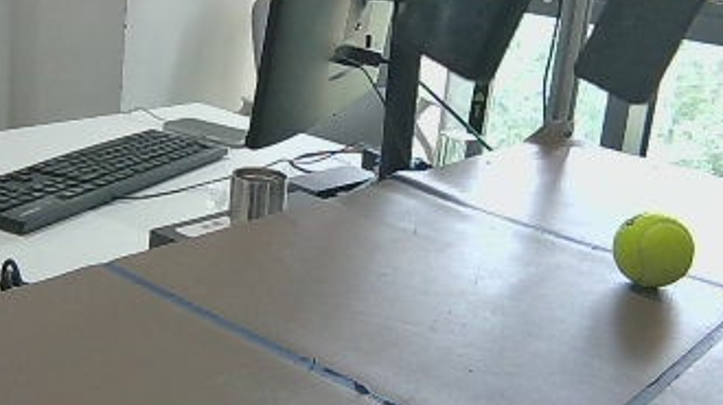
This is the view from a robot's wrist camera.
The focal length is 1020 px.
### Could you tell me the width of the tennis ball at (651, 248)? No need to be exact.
6 centimeters.

